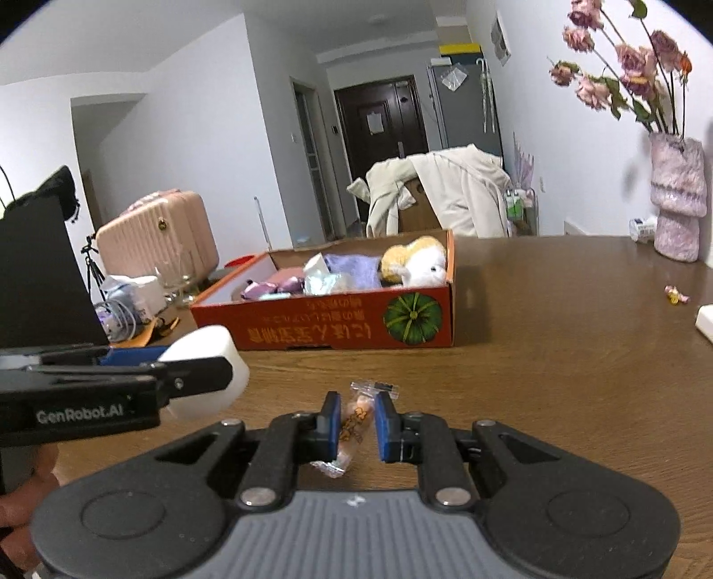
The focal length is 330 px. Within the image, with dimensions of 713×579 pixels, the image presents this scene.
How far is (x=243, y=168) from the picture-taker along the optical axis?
264.1 centimetres

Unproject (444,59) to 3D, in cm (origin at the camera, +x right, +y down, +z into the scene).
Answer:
(76.4, -232.8, 217.2)

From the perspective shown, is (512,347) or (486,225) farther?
(486,225)

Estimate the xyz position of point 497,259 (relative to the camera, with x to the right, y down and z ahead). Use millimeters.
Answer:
(238, -106, 525)

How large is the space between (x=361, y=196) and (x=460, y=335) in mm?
1021

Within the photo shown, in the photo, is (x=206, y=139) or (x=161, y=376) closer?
(x=161, y=376)

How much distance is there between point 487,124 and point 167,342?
9.815 ft

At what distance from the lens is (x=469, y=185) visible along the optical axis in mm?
1022

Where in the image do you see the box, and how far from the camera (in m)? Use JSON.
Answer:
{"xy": [339, 319], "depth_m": 0.341}

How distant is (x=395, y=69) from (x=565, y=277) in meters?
4.677

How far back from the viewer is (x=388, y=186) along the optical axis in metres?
1.133

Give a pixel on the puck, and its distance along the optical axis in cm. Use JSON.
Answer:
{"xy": [206, 344], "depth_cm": 17.6}

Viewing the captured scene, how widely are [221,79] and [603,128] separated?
2.999 meters

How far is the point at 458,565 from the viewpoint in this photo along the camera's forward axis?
0.126 feet

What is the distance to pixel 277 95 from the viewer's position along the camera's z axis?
2592mm

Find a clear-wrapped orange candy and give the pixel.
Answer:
[354, 423]

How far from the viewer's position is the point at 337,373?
329mm

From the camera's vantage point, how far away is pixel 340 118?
162.94 inches

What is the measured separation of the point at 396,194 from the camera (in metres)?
1.132
